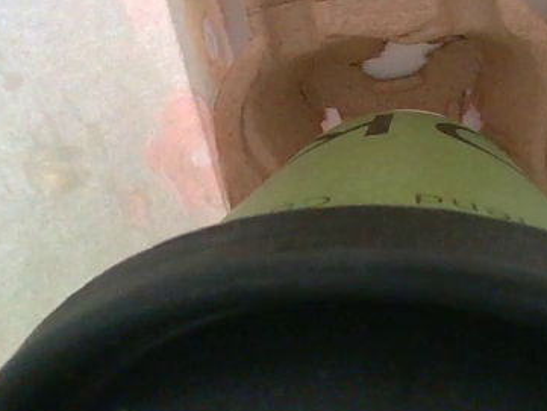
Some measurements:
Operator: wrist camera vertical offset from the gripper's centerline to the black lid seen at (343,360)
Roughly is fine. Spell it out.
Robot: three centimetres up
